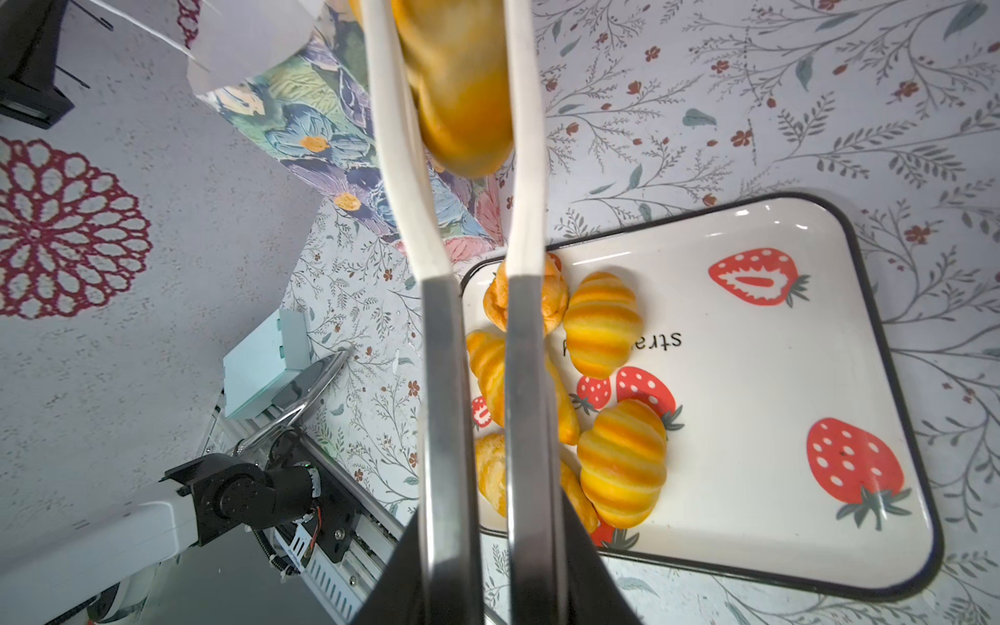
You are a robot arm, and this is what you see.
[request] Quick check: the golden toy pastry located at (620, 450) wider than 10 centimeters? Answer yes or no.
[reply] no
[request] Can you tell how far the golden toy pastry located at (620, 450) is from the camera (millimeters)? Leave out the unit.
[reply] 269
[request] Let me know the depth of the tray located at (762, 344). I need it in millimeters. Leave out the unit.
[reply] 278
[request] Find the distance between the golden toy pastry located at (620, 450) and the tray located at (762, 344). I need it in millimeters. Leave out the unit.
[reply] 139
